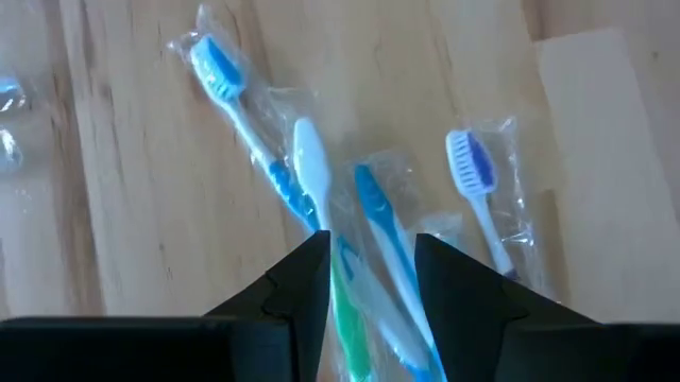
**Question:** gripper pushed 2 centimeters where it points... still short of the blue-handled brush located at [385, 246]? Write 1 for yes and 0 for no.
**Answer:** 1

